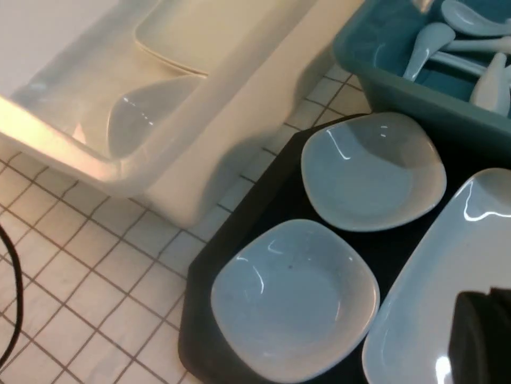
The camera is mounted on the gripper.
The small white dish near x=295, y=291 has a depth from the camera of 42.3 cm.
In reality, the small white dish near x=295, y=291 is 12.7 cm wide.
